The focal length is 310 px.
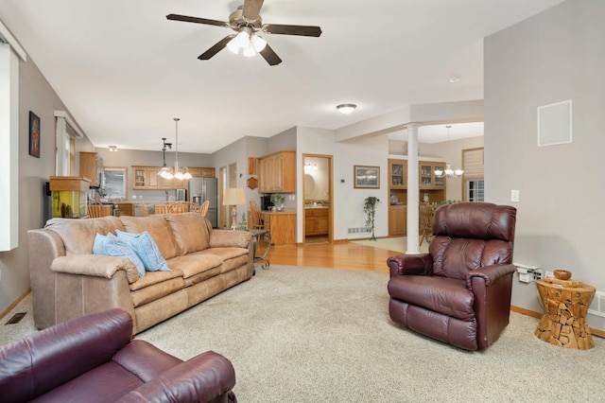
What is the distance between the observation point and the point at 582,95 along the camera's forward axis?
2645mm

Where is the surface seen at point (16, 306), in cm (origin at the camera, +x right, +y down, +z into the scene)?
(-298, 109, 328)

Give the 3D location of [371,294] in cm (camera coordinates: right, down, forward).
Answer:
(79, 107, 360)

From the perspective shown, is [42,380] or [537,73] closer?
[42,380]

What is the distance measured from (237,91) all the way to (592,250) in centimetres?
453

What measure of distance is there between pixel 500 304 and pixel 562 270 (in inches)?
34.2

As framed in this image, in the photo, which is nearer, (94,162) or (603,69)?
(603,69)

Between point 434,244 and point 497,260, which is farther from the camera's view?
point 434,244

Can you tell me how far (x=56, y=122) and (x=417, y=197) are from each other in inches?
243

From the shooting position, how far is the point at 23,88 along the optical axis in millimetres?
3402

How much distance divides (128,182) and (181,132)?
3705mm

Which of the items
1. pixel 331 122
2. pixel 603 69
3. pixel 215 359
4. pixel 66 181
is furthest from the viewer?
pixel 331 122

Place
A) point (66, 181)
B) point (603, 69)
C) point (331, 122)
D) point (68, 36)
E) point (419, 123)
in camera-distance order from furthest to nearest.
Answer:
point (331, 122), point (419, 123), point (66, 181), point (68, 36), point (603, 69)

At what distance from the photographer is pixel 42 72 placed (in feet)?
13.2

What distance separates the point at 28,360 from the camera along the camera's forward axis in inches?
43.4

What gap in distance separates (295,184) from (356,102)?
244 cm

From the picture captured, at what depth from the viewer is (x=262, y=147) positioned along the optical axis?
837 cm

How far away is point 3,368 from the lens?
1054mm

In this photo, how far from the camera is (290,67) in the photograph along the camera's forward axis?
156 inches

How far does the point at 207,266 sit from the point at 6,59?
2.65m

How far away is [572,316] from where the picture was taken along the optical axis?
2363mm

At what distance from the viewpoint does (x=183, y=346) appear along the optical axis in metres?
2.41

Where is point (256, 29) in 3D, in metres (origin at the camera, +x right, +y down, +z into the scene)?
(-0.38, -1.43, 2.62)
